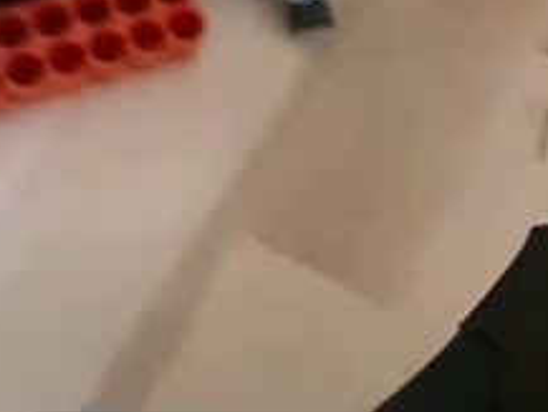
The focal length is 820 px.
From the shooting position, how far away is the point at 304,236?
19.5cm

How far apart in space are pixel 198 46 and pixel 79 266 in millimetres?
51

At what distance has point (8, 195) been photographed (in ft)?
0.603

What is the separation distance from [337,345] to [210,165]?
5.0 centimetres

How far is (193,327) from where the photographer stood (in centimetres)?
18.7

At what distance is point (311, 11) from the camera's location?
7.53 inches

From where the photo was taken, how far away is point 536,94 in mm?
212

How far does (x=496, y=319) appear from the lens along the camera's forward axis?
7.4 centimetres

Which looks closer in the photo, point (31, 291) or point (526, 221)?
point (31, 291)

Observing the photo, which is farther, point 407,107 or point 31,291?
point 407,107

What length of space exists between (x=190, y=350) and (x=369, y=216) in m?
0.049

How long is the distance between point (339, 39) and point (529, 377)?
150mm

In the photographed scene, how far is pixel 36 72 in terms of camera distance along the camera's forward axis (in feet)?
0.579

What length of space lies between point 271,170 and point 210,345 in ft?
0.132

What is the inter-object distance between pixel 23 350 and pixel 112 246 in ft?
0.082

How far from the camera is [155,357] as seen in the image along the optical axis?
0.185 m

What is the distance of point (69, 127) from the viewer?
188mm

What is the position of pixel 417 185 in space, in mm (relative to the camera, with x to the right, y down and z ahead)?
(36, -5, 202)

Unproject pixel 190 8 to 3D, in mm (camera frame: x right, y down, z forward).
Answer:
(-17, -42, 180)

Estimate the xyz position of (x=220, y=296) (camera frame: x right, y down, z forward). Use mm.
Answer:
(-10, 19, 190)
